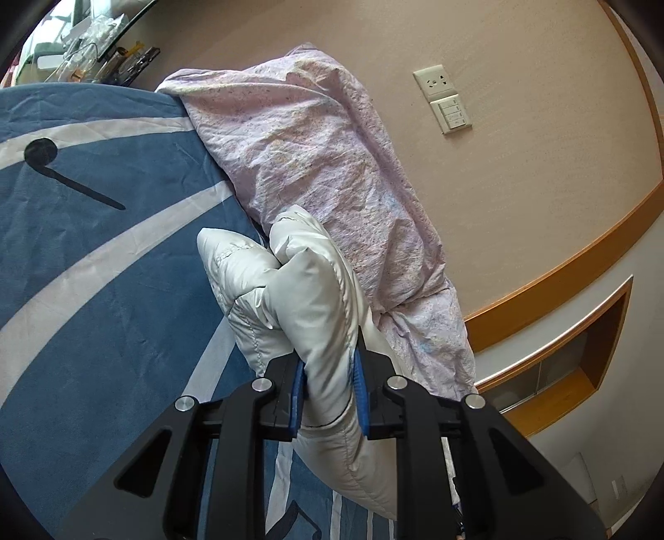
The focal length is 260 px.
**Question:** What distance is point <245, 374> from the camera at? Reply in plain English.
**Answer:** The distance between the lens and point <245, 374> is 24.2 cm.

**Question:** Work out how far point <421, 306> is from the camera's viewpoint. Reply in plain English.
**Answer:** The camera depth at point <421, 306> is 58.2 cm.

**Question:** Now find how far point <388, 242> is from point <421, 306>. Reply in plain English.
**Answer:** The actual distance between point <421, 306> and point <388, 242> is close to 21.8 cm.

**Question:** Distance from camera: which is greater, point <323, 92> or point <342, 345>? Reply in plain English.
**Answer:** Measured from the camera, the farther of point <323, 92> and point <342, 345> is point <323, 92>.

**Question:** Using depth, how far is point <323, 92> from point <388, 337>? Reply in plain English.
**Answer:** Taking depth into account, point <323, 92> and point <388, 337> are 52.6 cm apart.

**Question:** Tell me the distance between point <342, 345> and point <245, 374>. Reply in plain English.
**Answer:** The distance from point <342, 345> to point <245, 374> is 18.4 cm.

